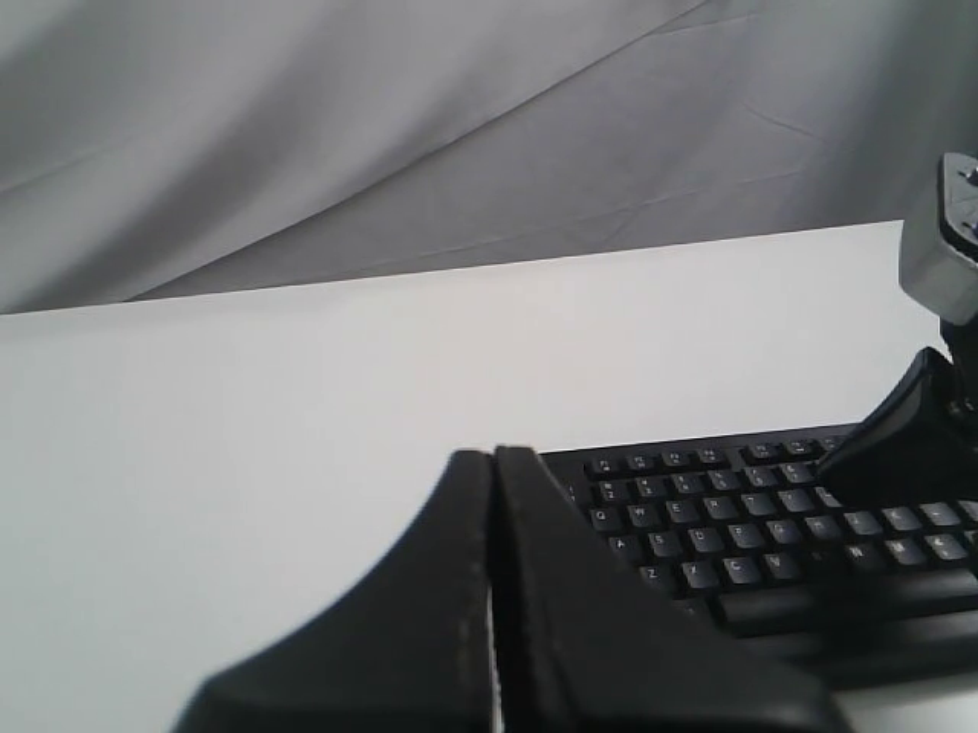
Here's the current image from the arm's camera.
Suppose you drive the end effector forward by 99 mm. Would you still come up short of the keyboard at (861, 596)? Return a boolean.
true
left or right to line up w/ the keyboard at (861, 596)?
right
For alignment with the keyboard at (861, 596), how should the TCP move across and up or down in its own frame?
right: 159 mm, down: 148 mm
